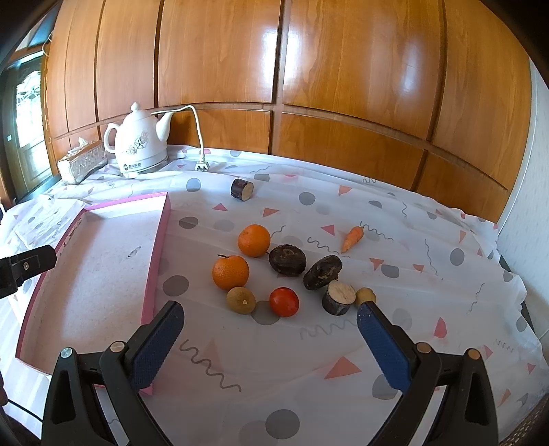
Input: So how far away from us is point (308, 317) in this picture in cm? Round it.
Output: Approximately 20cm.
Input: Is point (339, 109) located more distant from the camera compared to point (380, 321)? True or false?
Output: True.
Input: I'd like to know which is nearer the camera: point (198, 333) or point (193, 132).
Output: Point (198, 333).
Input: What depth does the camera see point (360, 328) at in cm? Round it.
Output: Approximately 10cm.
Input: Is point (241, 211) at less than 20cm from the camera? True or false?
Output: False.
Input: What is the true 3D distance from point (360, 328) to point (339, 109) in cm? Round it.
Output: Approximately 47cm.
Input: Roughly how far is point (308, 317) from point (198, 333) in the actual scene in cm? Round it.
Output: Approximately 11cm.
Input: I'd like to know the distance between point (380, 321) and point (241, 211). In cm, please. Round it.
Output: Approximately 29cm.
